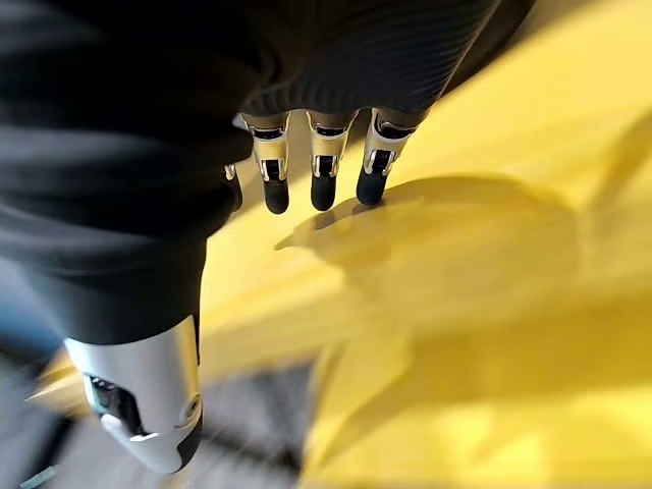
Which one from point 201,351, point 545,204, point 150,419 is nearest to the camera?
point 150,419

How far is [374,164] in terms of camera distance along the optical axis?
144 millimetres

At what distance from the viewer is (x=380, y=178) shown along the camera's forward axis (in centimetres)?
14.9

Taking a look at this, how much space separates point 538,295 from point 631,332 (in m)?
0.052

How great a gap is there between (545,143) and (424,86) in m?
0.088

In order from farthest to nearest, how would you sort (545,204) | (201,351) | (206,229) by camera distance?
(201,351) → (545,204) → (206,229)

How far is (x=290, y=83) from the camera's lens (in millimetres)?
70

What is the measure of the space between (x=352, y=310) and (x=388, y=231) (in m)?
0.040

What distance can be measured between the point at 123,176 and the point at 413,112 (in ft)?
0.282

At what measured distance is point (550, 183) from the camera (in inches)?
4.96

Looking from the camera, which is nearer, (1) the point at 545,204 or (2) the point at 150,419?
(2) the point at 150,419

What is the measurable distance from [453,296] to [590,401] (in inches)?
2.09

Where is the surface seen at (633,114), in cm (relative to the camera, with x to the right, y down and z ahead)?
(12.2, -5.5, 12.0)

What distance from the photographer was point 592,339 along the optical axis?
14.1 cm

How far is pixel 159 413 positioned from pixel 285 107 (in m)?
0.085

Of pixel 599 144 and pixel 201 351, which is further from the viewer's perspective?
pixel 201 351

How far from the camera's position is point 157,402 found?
7.8 centimetres

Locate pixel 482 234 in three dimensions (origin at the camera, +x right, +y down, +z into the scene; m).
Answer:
(0.066, -0.010, 0.124)

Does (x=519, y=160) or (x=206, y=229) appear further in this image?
(x=519, y=160)

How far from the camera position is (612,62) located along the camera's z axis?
0.430ft

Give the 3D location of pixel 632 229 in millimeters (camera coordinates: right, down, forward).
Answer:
(108, -10, 108)

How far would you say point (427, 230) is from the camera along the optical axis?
137mm

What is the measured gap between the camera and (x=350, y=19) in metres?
0.062
